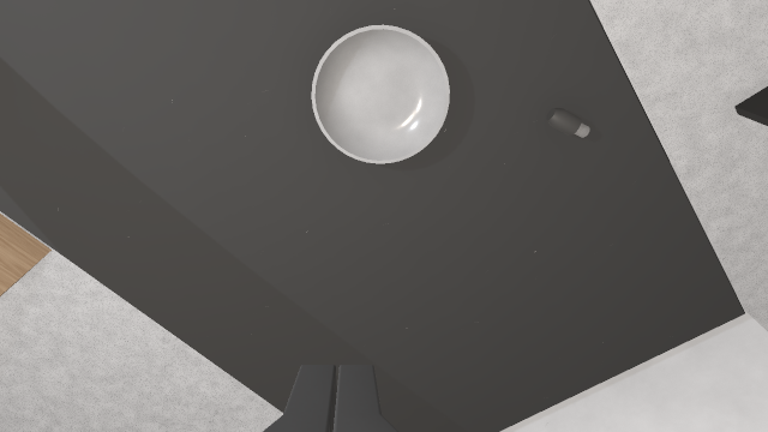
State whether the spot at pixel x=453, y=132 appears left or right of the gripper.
Should be right.
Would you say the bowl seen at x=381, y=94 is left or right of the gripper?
It's right for the bowl seen at x=381, y=94.
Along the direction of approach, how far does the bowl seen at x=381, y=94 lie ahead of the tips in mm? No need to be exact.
Estimated 305 millimeters.
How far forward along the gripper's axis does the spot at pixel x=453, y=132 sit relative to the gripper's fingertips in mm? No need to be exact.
310 millimeters.
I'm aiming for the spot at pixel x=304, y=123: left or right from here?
Left for the spot at pixel x=304, y=123.
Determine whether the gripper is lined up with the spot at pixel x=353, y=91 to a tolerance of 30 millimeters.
Yes.
